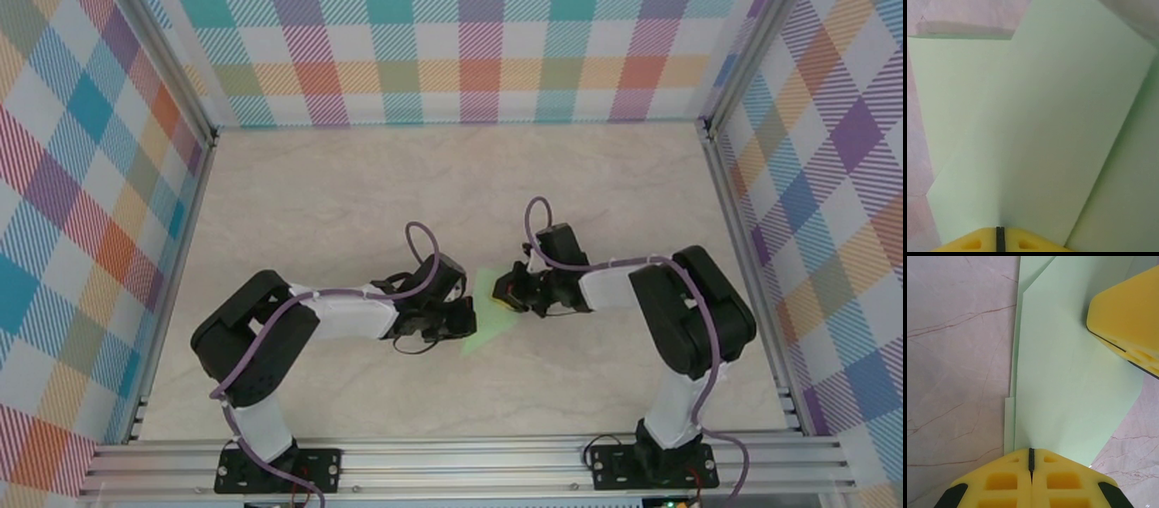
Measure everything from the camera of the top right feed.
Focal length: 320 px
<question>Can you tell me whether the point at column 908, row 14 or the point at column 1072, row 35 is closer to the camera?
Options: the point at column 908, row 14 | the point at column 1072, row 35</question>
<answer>the point at column 1072, row 35</answer>
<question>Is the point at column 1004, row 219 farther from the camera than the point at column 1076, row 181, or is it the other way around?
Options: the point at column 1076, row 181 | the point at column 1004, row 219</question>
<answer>the point at column 1004, row 219</answer>
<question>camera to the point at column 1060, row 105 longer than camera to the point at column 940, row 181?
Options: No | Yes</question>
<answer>No</answer>
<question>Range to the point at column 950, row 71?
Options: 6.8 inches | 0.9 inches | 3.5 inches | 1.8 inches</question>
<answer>3.5 inches</answer>
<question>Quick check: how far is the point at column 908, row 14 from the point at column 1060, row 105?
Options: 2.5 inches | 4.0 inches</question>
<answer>2.5 inches</answer>
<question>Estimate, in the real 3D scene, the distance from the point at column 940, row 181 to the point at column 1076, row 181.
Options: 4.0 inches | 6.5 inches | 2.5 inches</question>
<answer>2.5 inches</answer>
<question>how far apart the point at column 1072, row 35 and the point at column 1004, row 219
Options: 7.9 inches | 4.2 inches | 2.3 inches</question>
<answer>2.3 inches</answer>
